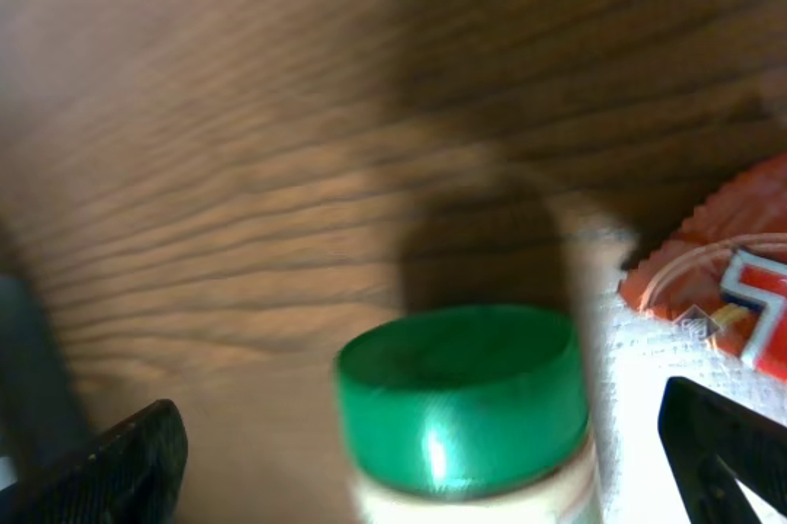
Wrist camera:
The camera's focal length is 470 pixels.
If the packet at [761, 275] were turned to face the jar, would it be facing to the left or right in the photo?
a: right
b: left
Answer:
b
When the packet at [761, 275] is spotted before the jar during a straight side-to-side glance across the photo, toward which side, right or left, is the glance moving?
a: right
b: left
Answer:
b
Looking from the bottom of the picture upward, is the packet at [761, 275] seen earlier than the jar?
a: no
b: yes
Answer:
a
